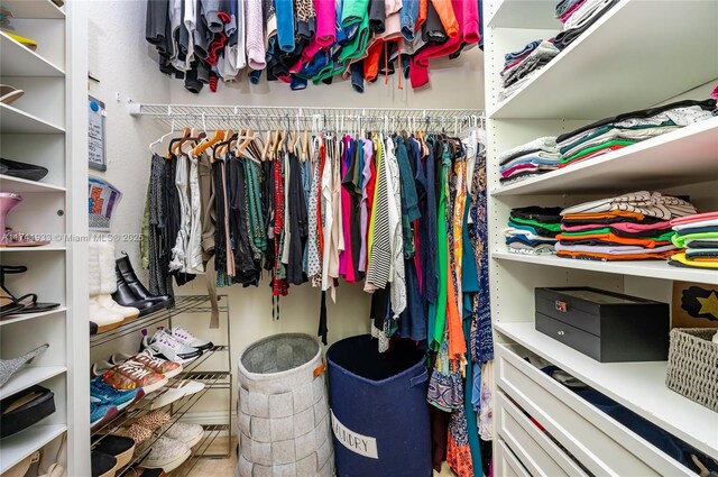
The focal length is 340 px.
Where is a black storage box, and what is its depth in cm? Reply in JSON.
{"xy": [605, 323], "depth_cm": 88.1}
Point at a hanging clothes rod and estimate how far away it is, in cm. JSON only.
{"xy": [309, 116], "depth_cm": 153.8}
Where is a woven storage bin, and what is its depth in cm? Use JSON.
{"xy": [693, 365], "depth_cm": 72.5}
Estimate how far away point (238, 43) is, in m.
1.397
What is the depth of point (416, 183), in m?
1.228
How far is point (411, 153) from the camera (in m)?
1.238
